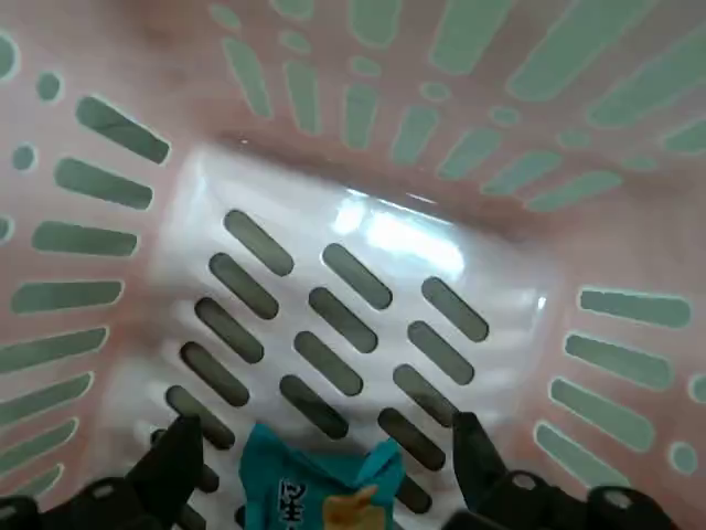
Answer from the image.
> what's the real distance the pink basket at [364, 226] to the teal packet at [321, 480]
0.092 m.
> Is the teal packet at [321, 480] nearer than 0.2 m to the camera or not? Return a boolean.
True
> How far does the camera sit from the pink basket at [364, 226]?
0.169 m.
> 0.06 m — is the surface at [570, 411] closer than that to the camera? Return a boolean.
False
> Is the surface at [416, 299] out past 0.3 m from the camera? Return a boolean.
False
